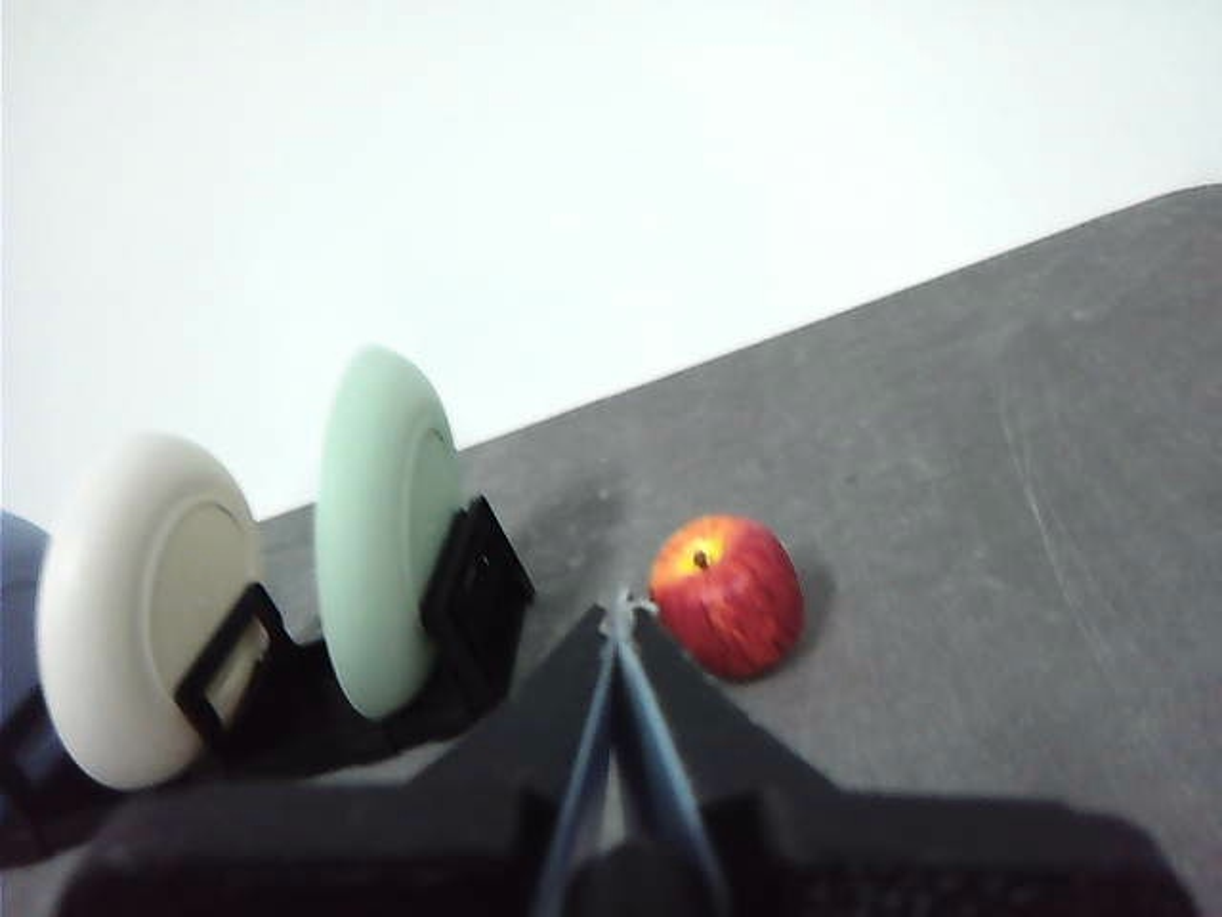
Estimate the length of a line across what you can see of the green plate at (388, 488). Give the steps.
Actual span ≈ 18.0 cm
Opposite edges: (363, 712), (406, 362)
Span in the image = sqrt((406 - 363)^2 + (712 - 362)^2) = 353 px
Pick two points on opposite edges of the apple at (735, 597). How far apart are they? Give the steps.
Actual span ≈ 7.8 cm
Opposite edges: (672, 534), (788, 650)
Span in the image = sqrt((788 - 672)^2 + (650 - 534)^2) = 164 px
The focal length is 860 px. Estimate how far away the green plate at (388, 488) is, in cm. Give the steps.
Distance from the camera = focal length * actual span / span in the image = 860 * 18.0 / 353 = 43.9 cm
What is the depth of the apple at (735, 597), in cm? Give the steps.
Distance from the camera = focal length * actual span / span in the image = 860 * 7.8 / 164 = 40.9 cm
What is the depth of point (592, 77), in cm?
69.6
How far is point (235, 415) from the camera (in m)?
0.852
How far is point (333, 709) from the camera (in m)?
0.522
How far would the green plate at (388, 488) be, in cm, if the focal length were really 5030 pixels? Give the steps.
Distance from the camera = focal length * actual span / span in the image = 5030 * 18.0 / 353 = 256.5 cm
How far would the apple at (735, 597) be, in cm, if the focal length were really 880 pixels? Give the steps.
Distance from the camera = focal length * actual span / span in the image = 880 * 7.8 / 164 = 41.9 cm
